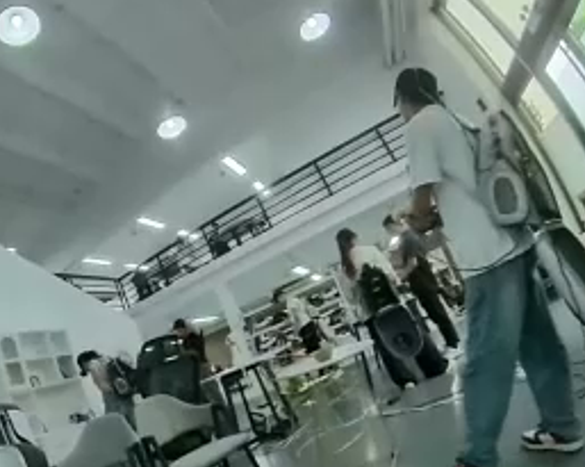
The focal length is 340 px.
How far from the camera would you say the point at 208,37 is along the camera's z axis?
5.558 metres

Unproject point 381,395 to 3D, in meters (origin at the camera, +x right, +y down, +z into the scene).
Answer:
(0.862, 1.427, 2.960)

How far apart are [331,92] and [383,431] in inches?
247.23

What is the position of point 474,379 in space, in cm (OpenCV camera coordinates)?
(71.4, 51.4, 121.2)

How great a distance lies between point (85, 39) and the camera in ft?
14.422

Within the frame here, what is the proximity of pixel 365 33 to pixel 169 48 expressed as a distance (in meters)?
3.546

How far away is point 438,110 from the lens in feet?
4.315

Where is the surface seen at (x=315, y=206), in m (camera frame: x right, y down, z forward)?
(0.402, -0.482, 6.267)

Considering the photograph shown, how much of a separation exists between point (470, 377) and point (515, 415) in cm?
68.5

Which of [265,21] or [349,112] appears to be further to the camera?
[349,112]

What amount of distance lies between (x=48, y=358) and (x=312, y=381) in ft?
9.354

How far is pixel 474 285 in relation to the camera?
1.249 metres

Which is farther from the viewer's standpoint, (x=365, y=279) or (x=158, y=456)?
(x=365, y=279)

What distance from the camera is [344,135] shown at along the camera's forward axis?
22.218 feet

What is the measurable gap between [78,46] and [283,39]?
3.462 metres

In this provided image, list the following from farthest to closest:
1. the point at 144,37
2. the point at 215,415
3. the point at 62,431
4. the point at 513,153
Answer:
the point at 144,37
the point at 62,431
the point at 215,415
the point at 513,153

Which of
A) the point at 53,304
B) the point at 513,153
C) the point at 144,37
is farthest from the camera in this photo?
the point at 144,37

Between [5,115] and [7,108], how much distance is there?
5.53 inches

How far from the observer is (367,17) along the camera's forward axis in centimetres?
603.4

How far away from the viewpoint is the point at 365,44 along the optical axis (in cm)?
662.3

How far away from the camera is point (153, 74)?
18.514 feet

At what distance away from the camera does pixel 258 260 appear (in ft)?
21.017

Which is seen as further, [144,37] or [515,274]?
[144,37]
